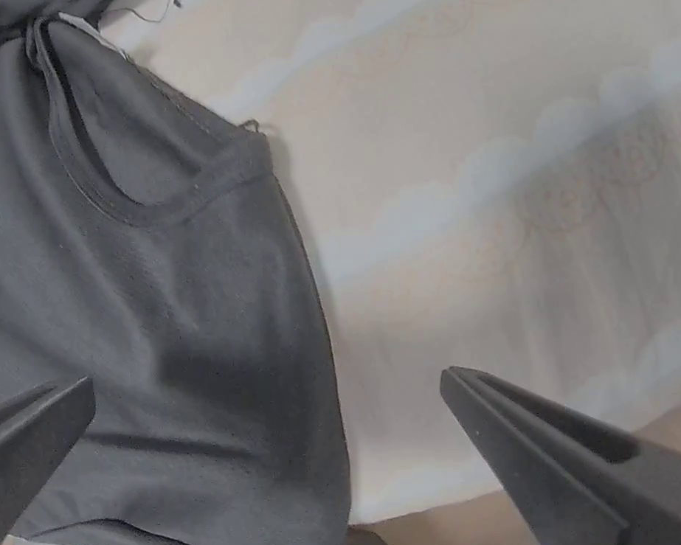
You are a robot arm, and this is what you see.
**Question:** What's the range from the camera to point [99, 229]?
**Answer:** 0.131 m

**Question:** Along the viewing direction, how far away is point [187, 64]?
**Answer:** 0.141 m

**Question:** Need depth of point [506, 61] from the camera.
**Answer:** 0.118 m

